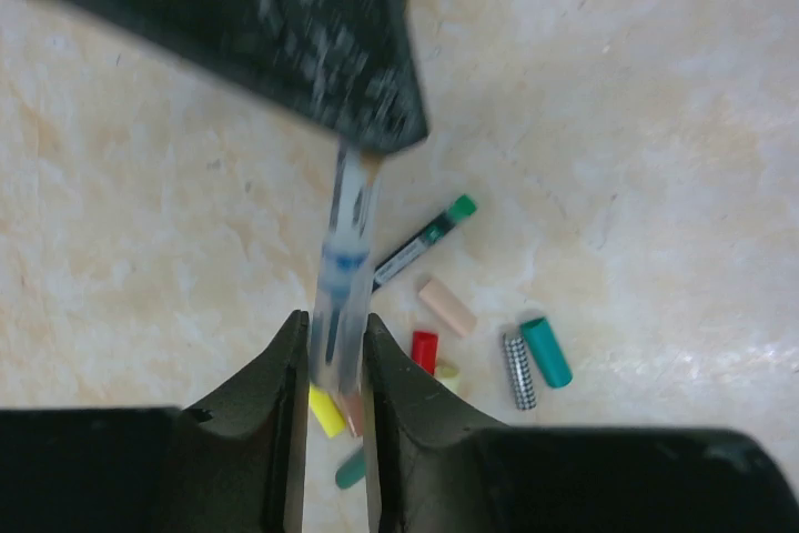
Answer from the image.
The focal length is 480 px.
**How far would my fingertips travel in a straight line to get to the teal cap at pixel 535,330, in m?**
0.106 metres

